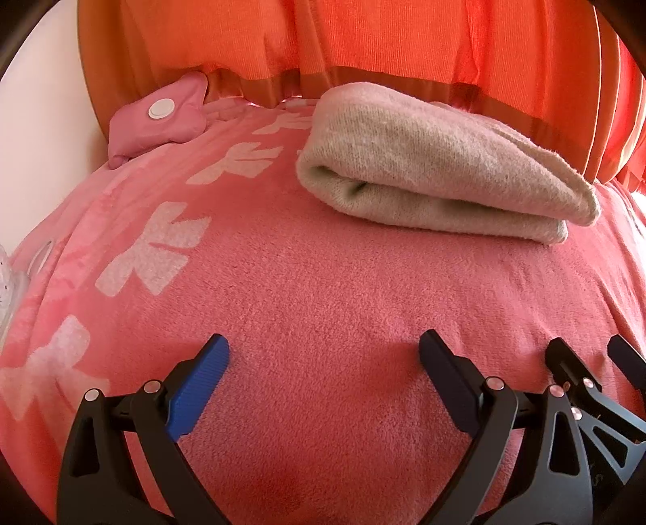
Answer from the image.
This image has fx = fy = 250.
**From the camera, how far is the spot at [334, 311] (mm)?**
127 mm

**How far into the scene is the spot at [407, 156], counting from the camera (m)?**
0.134 m

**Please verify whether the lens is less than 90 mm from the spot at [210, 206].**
no

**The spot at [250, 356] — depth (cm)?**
11.1 cm

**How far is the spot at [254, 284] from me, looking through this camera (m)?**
0.138 m

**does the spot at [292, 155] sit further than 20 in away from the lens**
no

